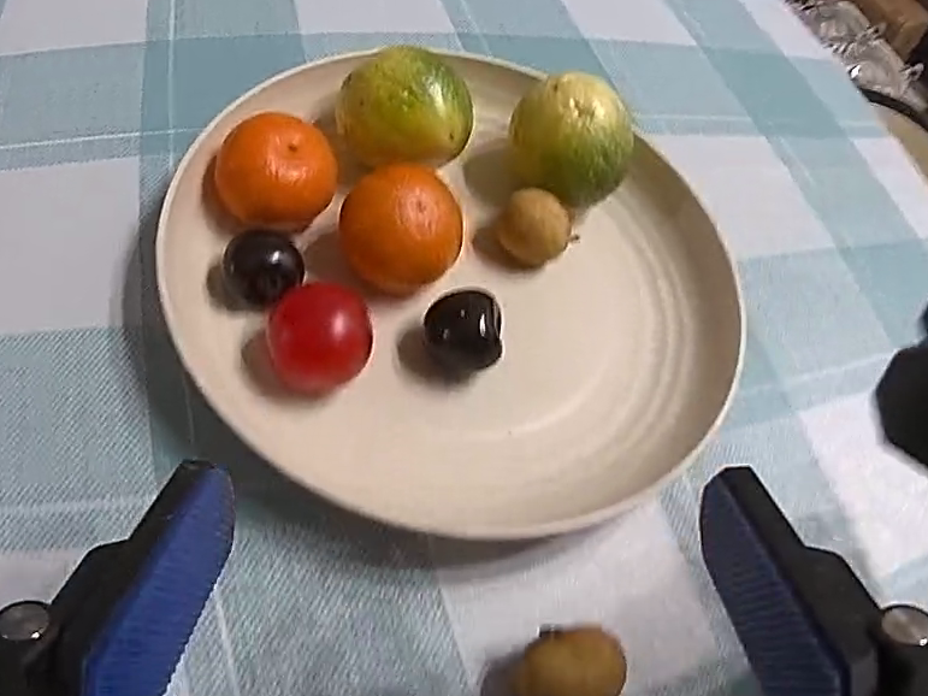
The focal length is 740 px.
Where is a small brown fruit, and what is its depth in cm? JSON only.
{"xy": [533, 228], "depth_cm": 28.4}
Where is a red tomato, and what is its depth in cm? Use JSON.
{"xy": [318, 336], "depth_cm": 22.6}
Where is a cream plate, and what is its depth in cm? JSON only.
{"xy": [606, 460], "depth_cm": 24.9}
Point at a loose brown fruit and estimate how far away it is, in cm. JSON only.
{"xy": [569, 671], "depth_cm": 18.3}
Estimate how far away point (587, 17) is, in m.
0.435
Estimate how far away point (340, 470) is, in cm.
22.7
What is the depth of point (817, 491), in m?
0.268
